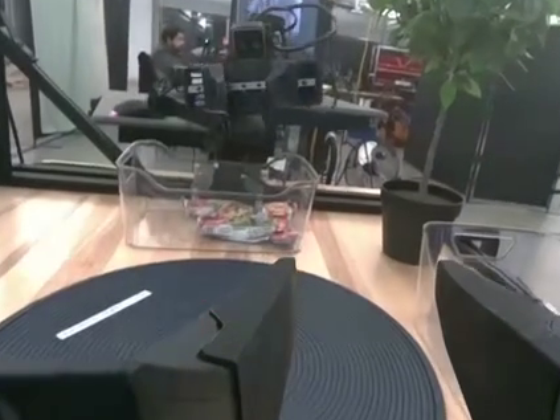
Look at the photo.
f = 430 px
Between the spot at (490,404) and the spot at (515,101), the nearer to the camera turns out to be the spot at (490,404).
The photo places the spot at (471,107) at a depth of 389 centimetres.
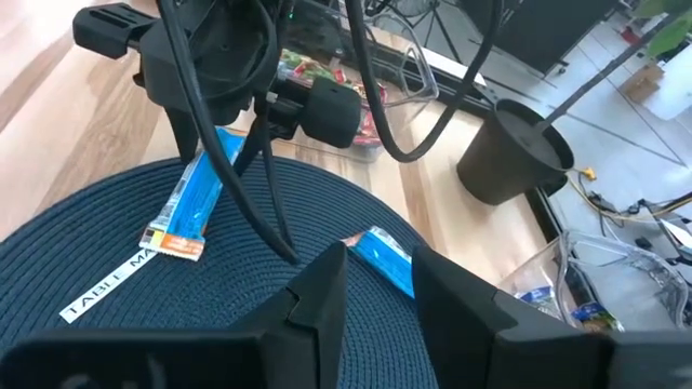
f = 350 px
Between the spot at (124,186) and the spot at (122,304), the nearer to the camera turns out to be the spot at (122,304).
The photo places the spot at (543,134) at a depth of 44 centimetres.
